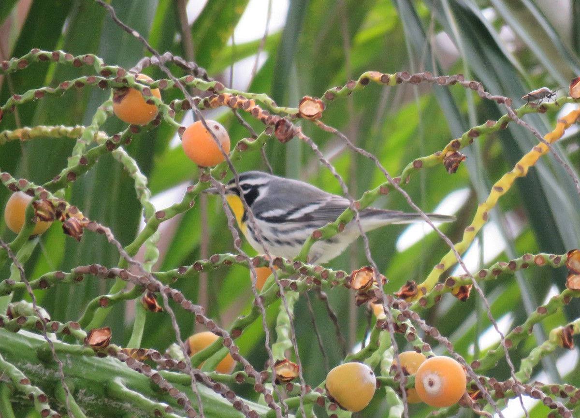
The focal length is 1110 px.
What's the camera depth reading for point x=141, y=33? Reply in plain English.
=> 0.63 m.
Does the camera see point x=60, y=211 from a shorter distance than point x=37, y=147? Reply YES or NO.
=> YES
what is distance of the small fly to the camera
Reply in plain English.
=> Maybe 0.55 m.
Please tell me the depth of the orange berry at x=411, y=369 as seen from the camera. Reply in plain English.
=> Around 0.59 m.
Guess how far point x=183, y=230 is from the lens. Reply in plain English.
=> Maybe 0.83 m.
